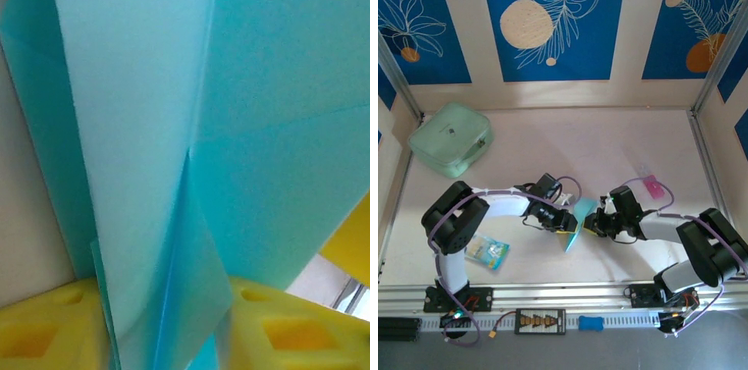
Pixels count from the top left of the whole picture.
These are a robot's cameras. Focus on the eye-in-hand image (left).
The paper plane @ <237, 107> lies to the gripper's right.
